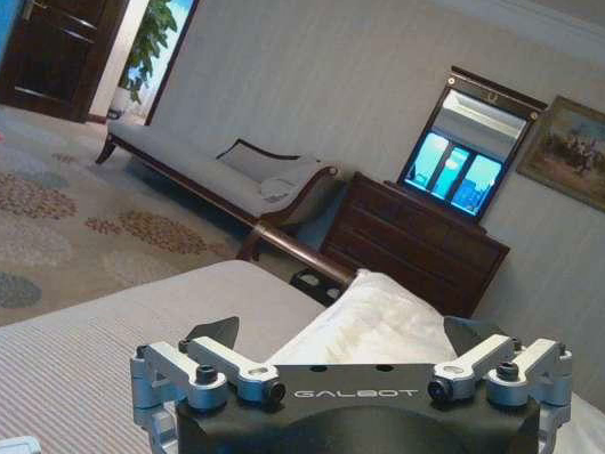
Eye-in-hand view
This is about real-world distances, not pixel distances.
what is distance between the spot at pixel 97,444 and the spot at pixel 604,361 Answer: I get 3.53 meters.
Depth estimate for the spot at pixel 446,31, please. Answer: Close to 3.35 meters.
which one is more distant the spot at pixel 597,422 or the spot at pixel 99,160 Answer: I think the spot at pixel 99,160.
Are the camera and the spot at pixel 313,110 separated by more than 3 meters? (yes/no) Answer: Yes.
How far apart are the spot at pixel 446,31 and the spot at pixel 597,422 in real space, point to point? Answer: About 2.92 meters.
